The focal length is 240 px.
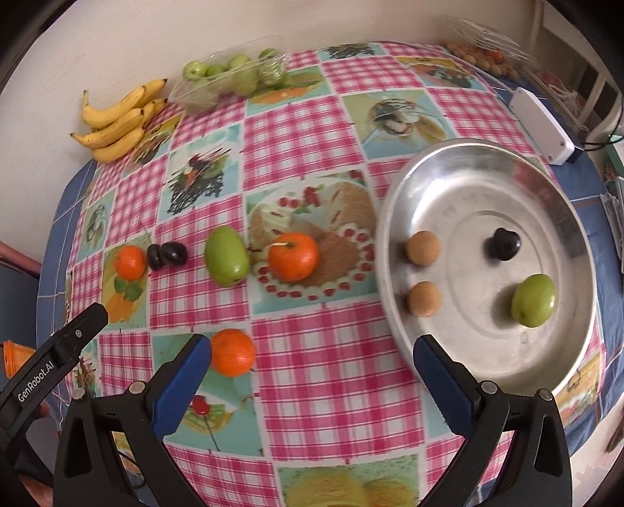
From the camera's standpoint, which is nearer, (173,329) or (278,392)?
(278,392)

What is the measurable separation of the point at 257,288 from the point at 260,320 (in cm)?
2.7

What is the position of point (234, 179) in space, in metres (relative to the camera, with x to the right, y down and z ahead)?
(-0.081, -0.094, 0.232)

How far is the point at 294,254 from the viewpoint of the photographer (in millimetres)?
165

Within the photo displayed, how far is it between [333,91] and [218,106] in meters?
0.177

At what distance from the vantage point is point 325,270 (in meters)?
0.187

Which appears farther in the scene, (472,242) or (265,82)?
(265,82)

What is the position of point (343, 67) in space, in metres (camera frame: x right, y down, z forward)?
(0.050, -0.304, 0.265)

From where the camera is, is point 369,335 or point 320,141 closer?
point 369,335

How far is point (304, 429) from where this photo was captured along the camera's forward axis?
15.4 cm

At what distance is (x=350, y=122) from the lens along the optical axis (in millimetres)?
225

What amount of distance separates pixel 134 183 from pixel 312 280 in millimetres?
320

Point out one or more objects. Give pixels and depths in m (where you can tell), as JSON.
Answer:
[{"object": "metal plate", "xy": [479, 171], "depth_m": 0.173}, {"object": "dark cherry", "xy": [502, 244], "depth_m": 0.145}, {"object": "white box", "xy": [542, 125]}, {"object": "oval green fruit", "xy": [226, 257], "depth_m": 0.172}, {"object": "tangerine", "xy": [233, 352], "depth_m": 0.152}, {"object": "green plum", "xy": [534, 300]}]

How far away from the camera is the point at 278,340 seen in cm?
17.9

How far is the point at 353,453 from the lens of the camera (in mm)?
140

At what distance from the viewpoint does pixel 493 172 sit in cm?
16.8

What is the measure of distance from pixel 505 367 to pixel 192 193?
35.5cm

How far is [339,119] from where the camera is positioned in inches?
9.02
